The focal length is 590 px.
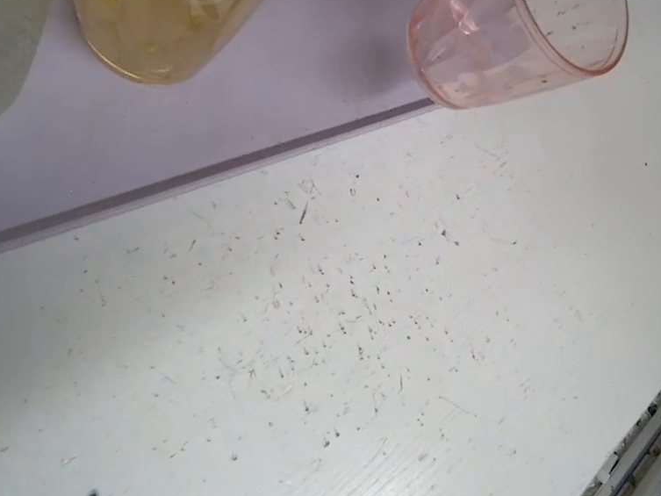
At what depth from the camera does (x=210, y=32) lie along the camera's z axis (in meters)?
0.233

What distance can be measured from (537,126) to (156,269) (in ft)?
0.869

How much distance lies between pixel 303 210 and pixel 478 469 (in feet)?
0.514

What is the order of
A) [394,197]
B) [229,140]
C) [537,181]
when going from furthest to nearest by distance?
[537,181]
[394,197]
[229,140]

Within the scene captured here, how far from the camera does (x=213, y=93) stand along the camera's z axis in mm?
296

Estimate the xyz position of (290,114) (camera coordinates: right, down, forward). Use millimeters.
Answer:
(-19, -67, 311)

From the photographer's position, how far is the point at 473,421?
320mm

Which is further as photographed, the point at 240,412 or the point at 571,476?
the point at 571,476

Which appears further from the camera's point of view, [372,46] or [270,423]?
[372,46]

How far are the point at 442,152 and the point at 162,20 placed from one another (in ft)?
0.610

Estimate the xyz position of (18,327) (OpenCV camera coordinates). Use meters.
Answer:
(-0.117, 0.027, 0.245)

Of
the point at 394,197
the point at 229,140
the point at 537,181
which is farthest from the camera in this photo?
the point at 537,181

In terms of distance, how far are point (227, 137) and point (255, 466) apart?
0.466 feet

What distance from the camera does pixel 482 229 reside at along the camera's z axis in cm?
35.1

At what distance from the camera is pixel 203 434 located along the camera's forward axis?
0.865ft

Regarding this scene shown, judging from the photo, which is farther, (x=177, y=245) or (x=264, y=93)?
(x=264, y=93)

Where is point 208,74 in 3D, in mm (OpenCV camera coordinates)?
(-59, -82, 297)

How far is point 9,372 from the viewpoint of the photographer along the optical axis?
241 millimetres

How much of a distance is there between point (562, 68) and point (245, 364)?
0.181 metres

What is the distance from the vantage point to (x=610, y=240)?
39.7 cm

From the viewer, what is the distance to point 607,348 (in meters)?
0.373

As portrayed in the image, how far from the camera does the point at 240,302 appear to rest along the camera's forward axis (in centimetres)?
28.2

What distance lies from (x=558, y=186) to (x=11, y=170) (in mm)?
315
